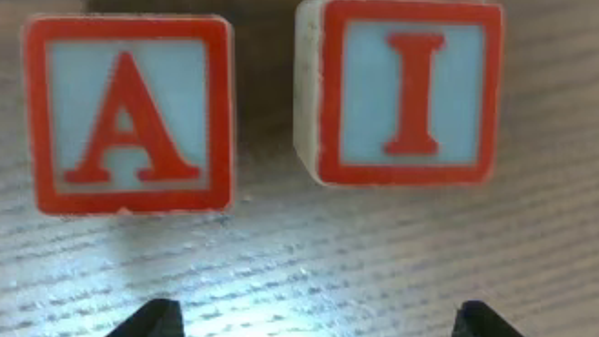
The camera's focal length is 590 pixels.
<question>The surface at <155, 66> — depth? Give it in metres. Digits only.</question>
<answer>0.09</answer>
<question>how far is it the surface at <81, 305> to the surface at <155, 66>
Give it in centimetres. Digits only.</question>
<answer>6</answer>
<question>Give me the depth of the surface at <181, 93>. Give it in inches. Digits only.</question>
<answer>3</answer>
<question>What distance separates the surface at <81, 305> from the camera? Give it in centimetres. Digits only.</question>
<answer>13</answer>
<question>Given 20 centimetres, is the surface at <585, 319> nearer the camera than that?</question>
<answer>Yes.</answer>
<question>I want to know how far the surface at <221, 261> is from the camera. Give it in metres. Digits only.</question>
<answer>0.13</answer>
